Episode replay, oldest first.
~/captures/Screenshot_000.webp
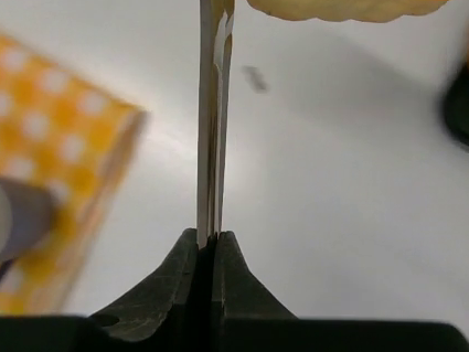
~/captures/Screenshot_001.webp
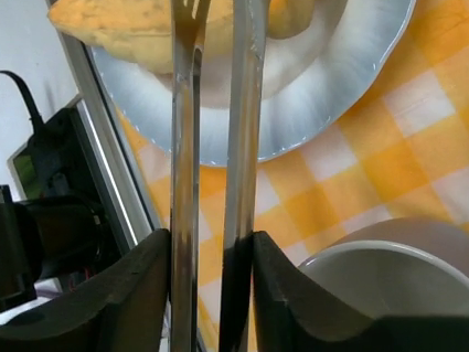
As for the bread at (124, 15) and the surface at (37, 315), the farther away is the bread at (124, 15).
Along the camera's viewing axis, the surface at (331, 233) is 247 mm out.
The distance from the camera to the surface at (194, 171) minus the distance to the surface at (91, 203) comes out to -205 mm.
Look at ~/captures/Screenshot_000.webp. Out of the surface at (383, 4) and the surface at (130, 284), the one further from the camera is the surface at (130, 284).
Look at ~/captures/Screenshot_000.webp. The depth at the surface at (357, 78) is 435 mm.
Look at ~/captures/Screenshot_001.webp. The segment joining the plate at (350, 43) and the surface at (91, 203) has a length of 232 mm.
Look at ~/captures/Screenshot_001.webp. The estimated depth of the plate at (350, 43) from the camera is 204 mm.
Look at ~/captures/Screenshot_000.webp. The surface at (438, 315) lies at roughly 418 mm from the camera.
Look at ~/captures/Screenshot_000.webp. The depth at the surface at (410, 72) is 431 mm.
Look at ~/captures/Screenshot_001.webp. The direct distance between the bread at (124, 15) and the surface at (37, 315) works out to 197 mm.
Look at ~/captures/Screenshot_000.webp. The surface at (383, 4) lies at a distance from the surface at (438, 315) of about 331 mm.
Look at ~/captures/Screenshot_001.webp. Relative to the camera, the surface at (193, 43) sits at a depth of 137 mm.
